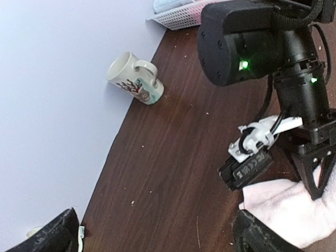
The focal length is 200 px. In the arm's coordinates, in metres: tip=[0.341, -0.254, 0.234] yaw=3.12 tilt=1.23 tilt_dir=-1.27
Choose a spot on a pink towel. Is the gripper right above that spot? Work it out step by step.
Pink towel: pixel (281, 209)
Where the gripper would land: (258, 233)
Offset right in the image ≈ 0.044 m
Offset up in the image ≈ 0.020 m
Image right, in the arm's axes = (cos(yaw), sin(yaw)) = (cos(3.12), sin(3.12)) = (-1.000, 0.022)
Image up, in the arm's axes = (-sin(yaw), cos(yaw)) = (-0.022, -1.000)
Move = offset right × image right + offset up × image up = 0.044 × (-1.000, 0.022) + 0.020 × (-0.022, -1.000) = (-0.044, -0.019) m
Target = tip + move = (0.341, -0.254) + (-0.044, -0.019) = (0.297, -0.273) m
Length of the move = √((-0.044)² + (-0.019)²) = 0.048 m
Lined up (within 0.02 m)? 0.048 ≥ 0.02, so no
